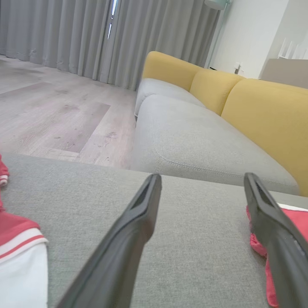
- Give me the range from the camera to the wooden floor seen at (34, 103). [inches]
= 69.4
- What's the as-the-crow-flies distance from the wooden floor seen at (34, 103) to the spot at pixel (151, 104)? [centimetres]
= 103.6
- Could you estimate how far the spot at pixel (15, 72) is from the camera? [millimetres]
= 2557
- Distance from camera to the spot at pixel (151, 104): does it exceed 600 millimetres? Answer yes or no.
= yes
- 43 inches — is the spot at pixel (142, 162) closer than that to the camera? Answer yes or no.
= yes
